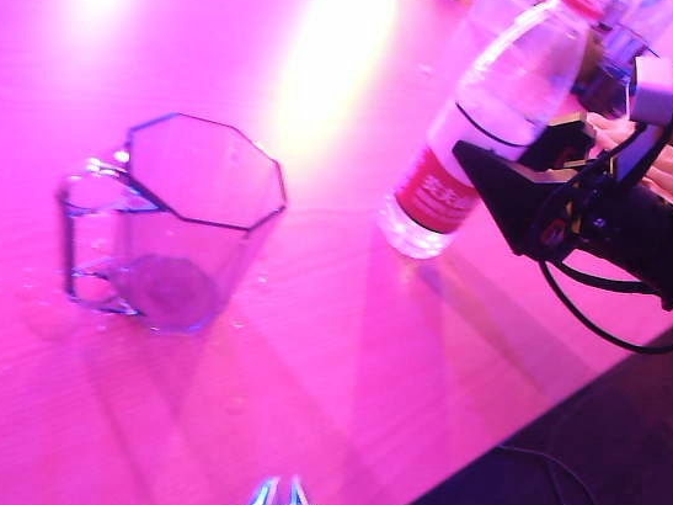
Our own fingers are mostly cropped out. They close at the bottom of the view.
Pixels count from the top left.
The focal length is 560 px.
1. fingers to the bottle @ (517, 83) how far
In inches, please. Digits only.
13.5
